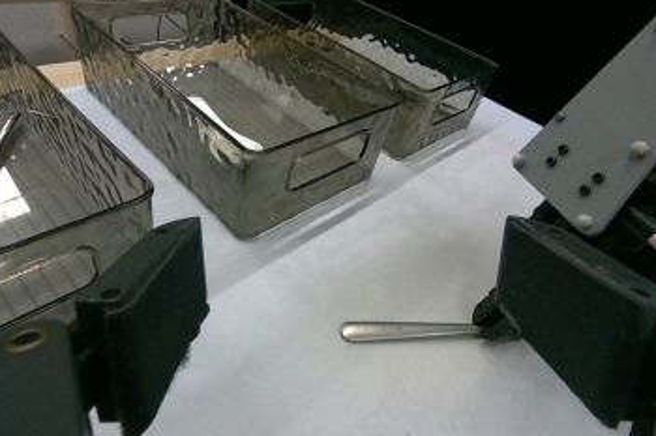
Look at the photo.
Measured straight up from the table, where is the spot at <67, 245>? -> 66 mm
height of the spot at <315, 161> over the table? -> 0 mm
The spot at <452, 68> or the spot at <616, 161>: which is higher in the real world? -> the spot at <616, 161>
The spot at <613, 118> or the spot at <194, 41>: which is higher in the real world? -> the spot at <613, 118>
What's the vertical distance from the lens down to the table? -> 214 mm
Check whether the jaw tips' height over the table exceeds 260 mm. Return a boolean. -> false
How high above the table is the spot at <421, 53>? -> 51 mm
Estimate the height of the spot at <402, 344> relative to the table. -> 0 mm
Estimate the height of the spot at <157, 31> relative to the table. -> 44 mm
